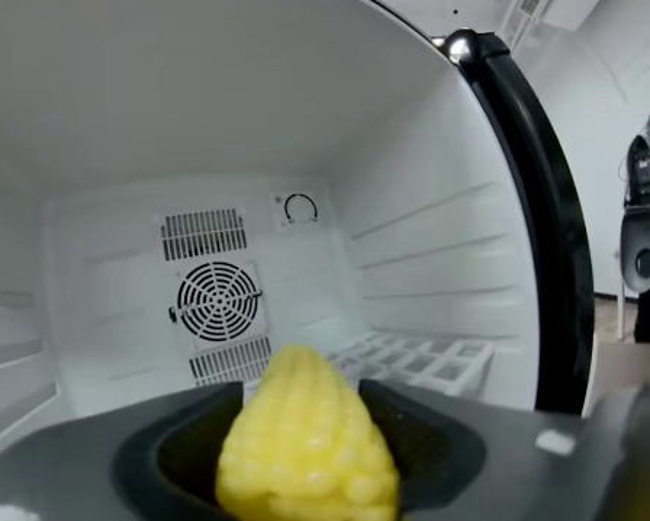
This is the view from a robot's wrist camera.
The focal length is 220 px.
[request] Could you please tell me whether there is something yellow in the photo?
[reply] Yes, there is.
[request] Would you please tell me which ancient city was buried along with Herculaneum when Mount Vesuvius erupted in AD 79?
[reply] The city was Pompeii.
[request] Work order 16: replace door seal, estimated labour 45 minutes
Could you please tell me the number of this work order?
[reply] Work order 16
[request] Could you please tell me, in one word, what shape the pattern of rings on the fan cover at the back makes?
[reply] Circular
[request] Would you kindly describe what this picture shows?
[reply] A gripper holds a piece of yellow corn in front of the open, white interior of what looks like a fridge, with vents and a shelf rack inside.
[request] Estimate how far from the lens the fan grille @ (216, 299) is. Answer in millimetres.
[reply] around 207 mm
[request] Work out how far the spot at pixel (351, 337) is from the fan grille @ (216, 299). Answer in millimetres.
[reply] around 185 mm
